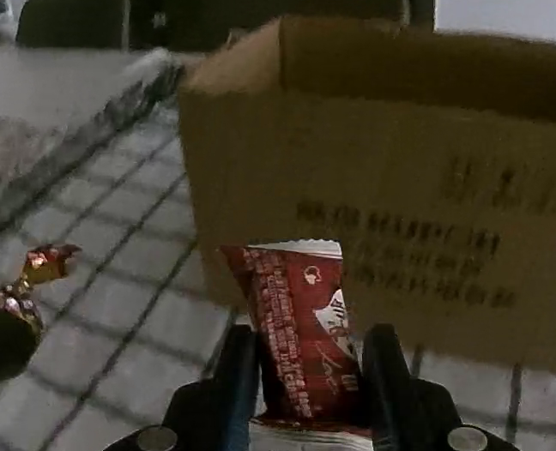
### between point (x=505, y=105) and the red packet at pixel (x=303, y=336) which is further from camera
That would be point (x=505, y=105).

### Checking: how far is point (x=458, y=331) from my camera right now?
I'd estimate 274 millimetres.

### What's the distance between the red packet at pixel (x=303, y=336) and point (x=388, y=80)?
279 millimetres

